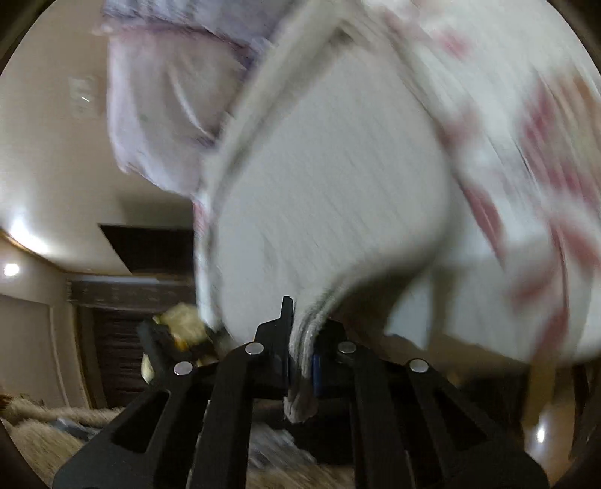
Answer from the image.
1. Which is closer to the camera if you compare the spot at pixel 456,209 and the spot at pixel 171,155?
spot at pixel 456,209
2. distance the spot at pixel 171,155 and the spot at pixel 409,115
Give it in millimeters.
531
3. distance from camera to the spot at pixel 269,143, in millimeters?
230
4. In three-dimensional space, how far apart are the spot at pixel 456,209 and the spot at pixel 269,143, in millimeters?
203
5. distance camera the spot at pixel 450,264
Give it in millimeters.
84
6. Give me the range from the camera to the spot at pixel 409,115. Give it in millimeters.
98
